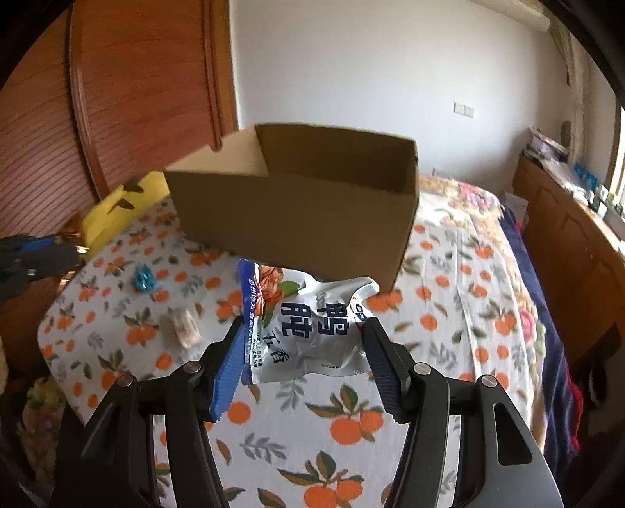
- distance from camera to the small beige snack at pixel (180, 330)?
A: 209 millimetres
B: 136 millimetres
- A: 209 millimetres
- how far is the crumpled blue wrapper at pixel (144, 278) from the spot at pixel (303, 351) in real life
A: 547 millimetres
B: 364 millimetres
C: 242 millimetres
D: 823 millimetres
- C: 242 millimetres
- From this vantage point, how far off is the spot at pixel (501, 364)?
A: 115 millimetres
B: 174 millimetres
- B: 174 millimetres
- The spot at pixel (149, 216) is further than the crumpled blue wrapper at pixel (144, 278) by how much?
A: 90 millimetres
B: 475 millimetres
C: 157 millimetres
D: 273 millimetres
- C: 157 millimetres
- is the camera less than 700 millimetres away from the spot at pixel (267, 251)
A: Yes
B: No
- A: Yes
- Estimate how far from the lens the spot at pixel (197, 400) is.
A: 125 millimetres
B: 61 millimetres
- B: 61 millimetres
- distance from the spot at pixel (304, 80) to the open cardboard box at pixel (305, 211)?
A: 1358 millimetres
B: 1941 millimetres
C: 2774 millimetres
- B: 1941 millimetres
